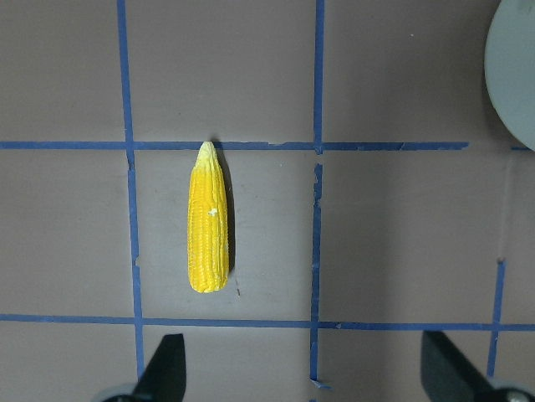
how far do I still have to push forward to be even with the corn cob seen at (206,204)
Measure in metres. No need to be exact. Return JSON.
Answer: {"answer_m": 0.31}
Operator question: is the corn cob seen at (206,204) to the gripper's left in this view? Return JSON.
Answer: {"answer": true}
